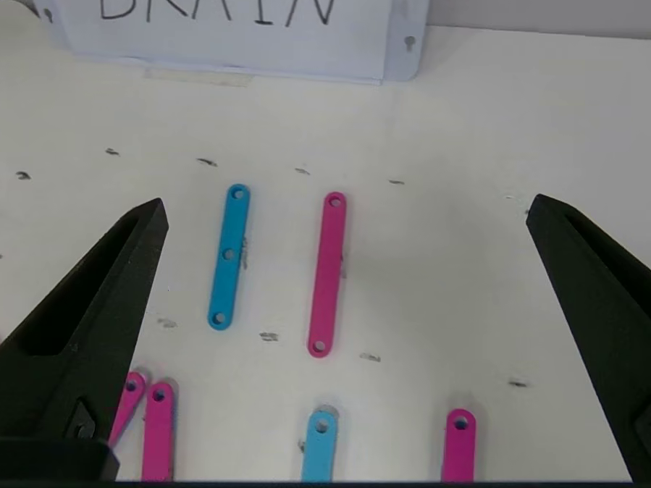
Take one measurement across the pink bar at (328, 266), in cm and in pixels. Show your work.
Real span ≈ 12.8 cm
Opposite edges: (318, 357), (337, 192)
Span in pixels = √((337 − 318)² + (357 − 192)²) = 166 px
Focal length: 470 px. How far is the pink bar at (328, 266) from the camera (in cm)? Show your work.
Distance = focal length × real span / span in pixels = 470 × 12.8 / 166 = 36.2 cm
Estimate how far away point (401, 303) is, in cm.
35.3
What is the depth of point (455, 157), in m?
0.380
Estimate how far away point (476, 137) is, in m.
0.383
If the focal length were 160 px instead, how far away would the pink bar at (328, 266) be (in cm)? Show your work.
Distance = focal length × real span / span in pixels = 160 × 12.8 / 166 = 12.3 cm
